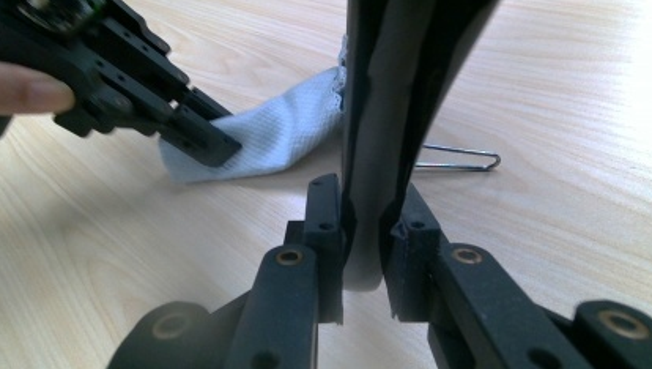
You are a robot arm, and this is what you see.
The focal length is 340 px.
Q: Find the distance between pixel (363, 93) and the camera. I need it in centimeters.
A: 5.6
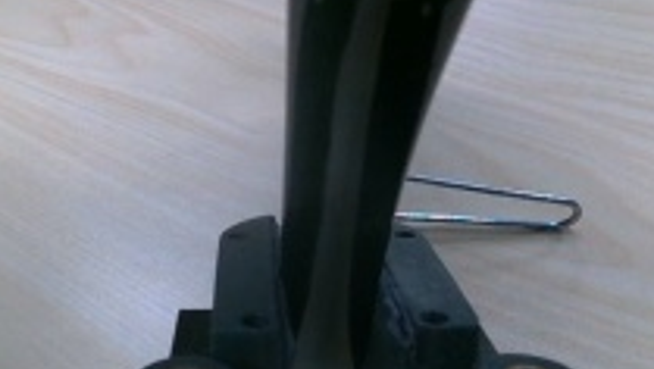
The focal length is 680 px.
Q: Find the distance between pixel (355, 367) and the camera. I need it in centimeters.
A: 9.4
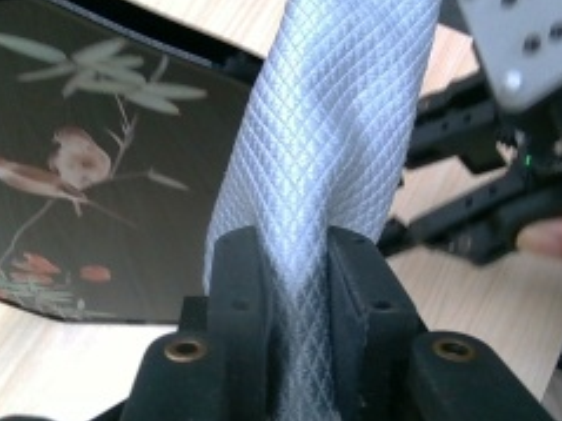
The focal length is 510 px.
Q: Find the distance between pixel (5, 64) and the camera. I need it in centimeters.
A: 13.0
